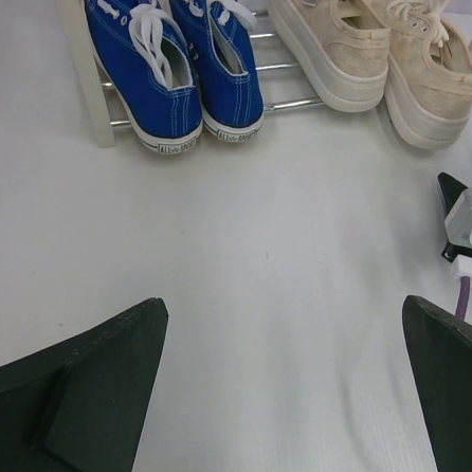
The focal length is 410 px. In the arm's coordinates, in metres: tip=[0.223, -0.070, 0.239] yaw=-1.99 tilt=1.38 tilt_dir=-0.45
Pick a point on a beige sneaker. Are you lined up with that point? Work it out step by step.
Beige sneaker: pixel (340, 42)
Spot straight below the gripper: (241, 407)
Offset right in the picture ≈ 0.076 m
Offset up in the picture ≈ 0.347 m
Picture right, in the arm's axes = (cos(yaw), sin(yaw)) = (cos(-1.99), sin(-1.99)) = (-0.407, -0.913)
Picture up, in the arm's axes = (-sin(yaw), cos(yaw)) = (0.913, -0.407)
Move = offset right × picture right + offset up × picture up = 0.076 × (-0.407, -0.913) + 0.347 × (0.913, -0.407) = (0.286, -0.211) m
New position = tip + move = (0.223, -0.070) + (0.286, -0.211) = (0.509, -0.281) m
Distance to move = √(0.286² + (-0.211)²) = 0.355 m
Lined up (within 0.02 m)? 0.355 ≥ 0.02, so no
